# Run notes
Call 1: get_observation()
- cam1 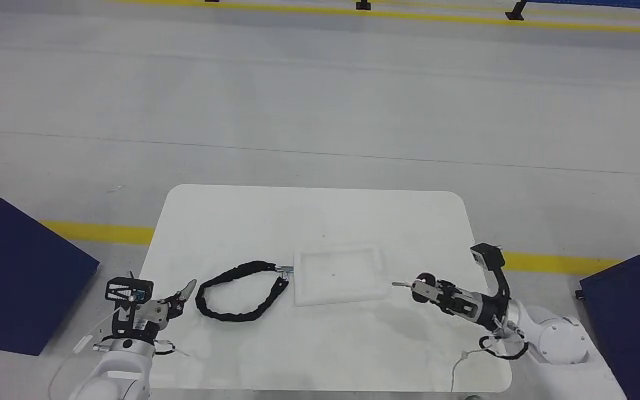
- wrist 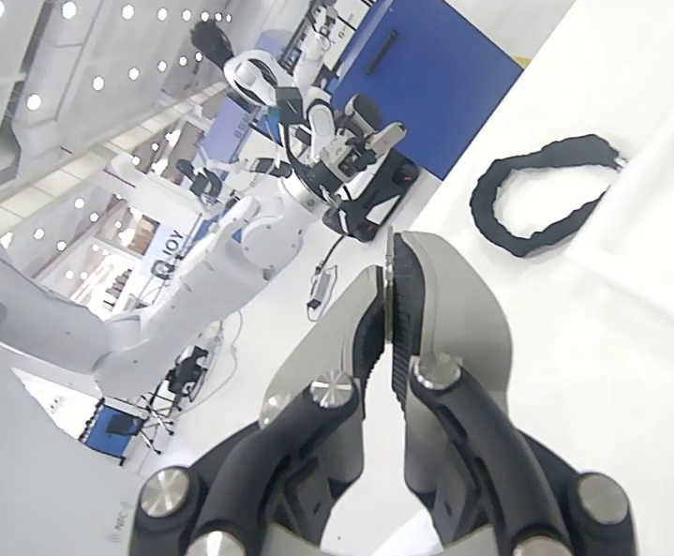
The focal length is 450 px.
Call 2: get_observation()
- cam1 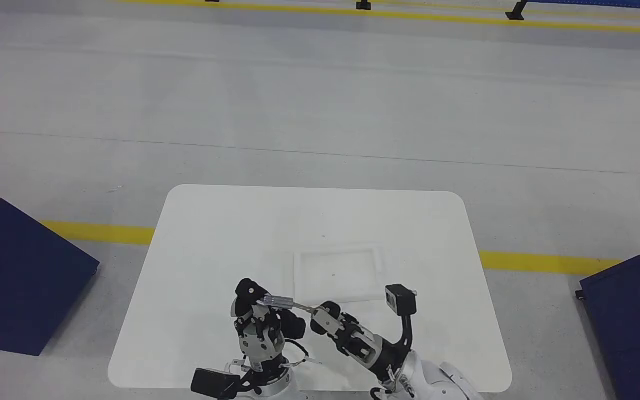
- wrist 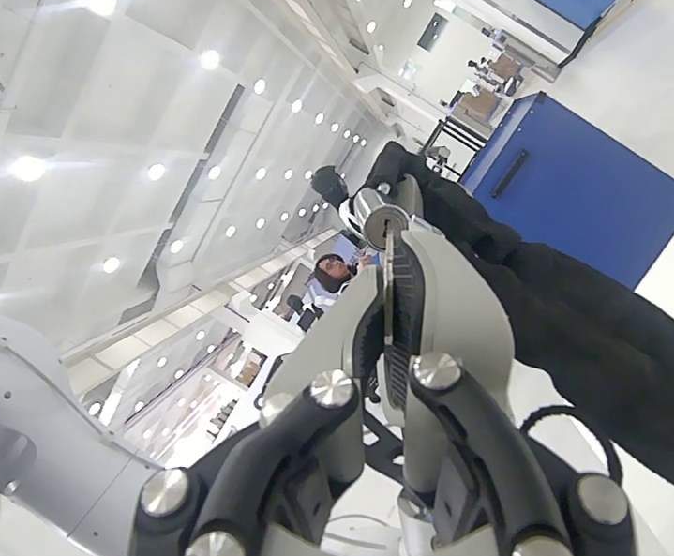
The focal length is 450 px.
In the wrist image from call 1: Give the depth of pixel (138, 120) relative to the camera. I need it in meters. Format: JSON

{"result_m": 6.06}

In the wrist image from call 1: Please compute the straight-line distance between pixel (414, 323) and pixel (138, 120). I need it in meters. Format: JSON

{"result_m": 6.88}

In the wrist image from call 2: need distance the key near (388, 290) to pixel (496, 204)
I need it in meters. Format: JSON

{"result_m": 1.17}

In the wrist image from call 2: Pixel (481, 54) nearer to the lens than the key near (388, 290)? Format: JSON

{"result": false}

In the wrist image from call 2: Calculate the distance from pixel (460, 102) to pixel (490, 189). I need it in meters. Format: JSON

{"result_m": 5.19}

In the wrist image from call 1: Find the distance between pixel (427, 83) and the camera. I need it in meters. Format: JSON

{"result_m": 1.32}

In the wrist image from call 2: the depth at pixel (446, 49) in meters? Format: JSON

{"result_m": 5.78}

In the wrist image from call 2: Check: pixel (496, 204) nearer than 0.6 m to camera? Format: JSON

{"result": false}

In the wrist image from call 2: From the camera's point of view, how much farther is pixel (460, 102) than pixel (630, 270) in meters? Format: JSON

{"result_m": 4.65}

